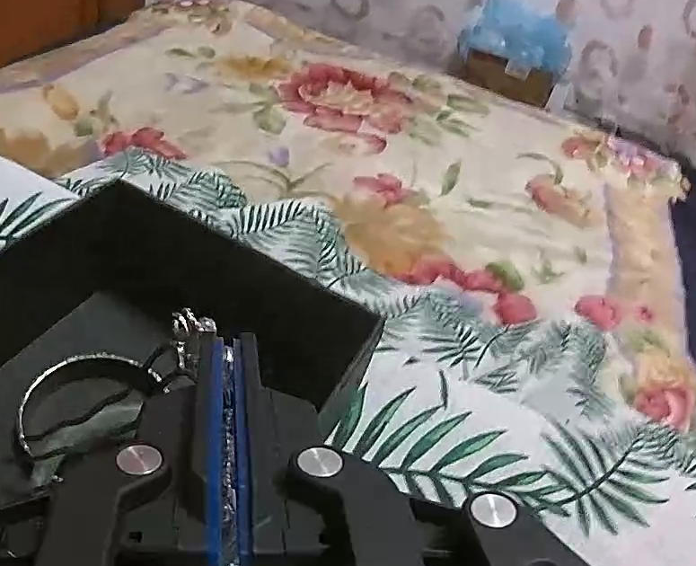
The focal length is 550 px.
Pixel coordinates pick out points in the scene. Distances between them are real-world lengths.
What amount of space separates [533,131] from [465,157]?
24.3 centimetres

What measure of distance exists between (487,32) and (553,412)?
5.174ft

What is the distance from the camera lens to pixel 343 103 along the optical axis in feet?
3.48

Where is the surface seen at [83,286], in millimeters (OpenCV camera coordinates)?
(-116, 3, 226)

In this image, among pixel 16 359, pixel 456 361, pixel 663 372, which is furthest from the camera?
pixel 663 372

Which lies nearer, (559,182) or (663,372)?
(663,372)

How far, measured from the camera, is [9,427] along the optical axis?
0.592 ft

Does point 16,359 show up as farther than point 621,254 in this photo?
No

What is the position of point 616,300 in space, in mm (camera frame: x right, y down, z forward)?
(415, 37, 779)

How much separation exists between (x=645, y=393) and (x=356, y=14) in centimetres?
170.8

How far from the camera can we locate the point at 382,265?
0.72 meters

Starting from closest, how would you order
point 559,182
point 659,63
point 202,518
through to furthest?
point 202,518
point 559,182
point 659,63

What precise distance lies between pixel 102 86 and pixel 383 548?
38.87 inches

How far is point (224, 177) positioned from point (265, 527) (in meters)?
0.68

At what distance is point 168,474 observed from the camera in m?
0.08

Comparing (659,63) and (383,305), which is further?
(659,63)

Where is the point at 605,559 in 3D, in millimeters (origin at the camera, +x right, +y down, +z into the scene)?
(113, 116, 193)

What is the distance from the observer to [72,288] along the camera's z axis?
0.717 ft

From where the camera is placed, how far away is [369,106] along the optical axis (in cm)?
106.9

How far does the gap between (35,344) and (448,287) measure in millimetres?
563

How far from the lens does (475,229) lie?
833mm

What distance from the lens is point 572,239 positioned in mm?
870

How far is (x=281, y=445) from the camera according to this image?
9.1cm
